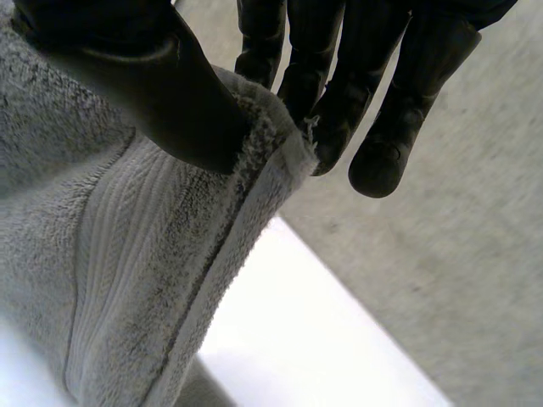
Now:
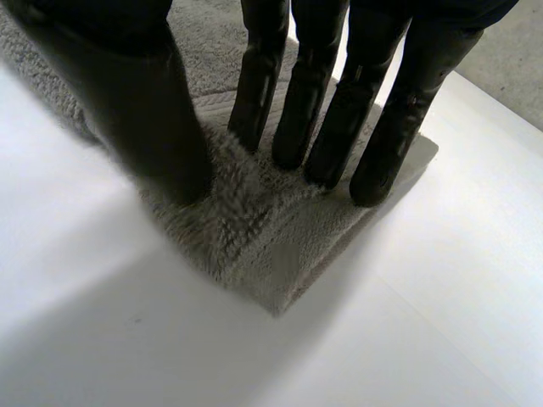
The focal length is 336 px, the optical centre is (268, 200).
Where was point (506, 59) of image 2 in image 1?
[380, 290]
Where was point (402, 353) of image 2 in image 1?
out of view
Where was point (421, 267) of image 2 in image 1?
out of view
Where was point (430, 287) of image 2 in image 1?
out of view
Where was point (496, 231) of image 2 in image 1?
out of view
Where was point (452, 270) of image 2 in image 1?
out of view
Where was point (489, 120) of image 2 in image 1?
[356, 348]
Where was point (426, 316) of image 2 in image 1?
out of view
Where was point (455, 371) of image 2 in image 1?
out of view
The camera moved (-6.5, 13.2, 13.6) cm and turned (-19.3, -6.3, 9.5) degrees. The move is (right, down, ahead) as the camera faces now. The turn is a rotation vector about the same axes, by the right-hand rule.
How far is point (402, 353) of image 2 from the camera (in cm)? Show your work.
Match in image 1: out of view, so can't triangulate
Estimated depth ≈ 17.1 cm
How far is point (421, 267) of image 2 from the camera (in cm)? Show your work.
Match in image 1: out of view, so can't triangulate
Estimated depth ≈ 21.1 cm
